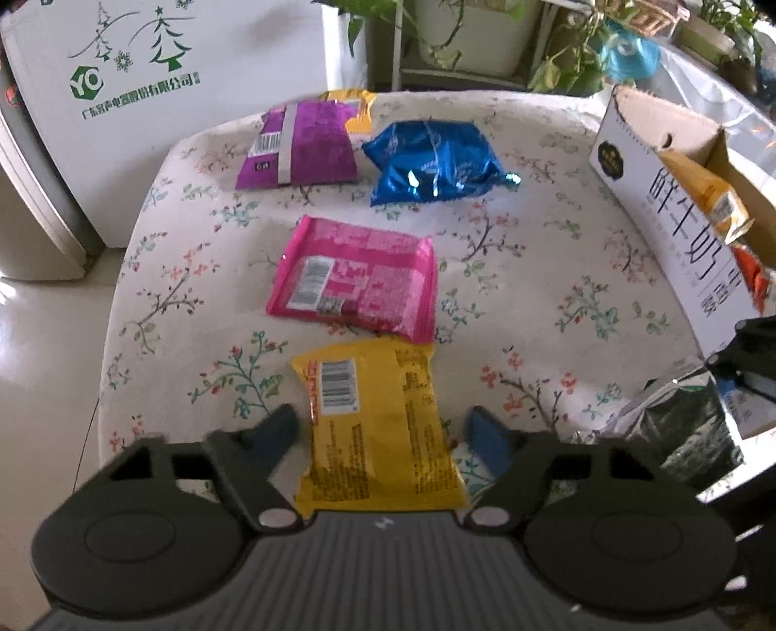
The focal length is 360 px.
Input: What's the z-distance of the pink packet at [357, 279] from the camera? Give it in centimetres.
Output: 18.4 centimetres
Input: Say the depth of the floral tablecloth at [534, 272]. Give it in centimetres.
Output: 20.6 centimetres
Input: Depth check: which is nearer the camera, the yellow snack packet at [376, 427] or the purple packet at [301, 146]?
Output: the yellow snack packet
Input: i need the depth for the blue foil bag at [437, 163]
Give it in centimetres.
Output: 19.0 centimetres
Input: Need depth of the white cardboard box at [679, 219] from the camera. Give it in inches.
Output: 7.2 inches
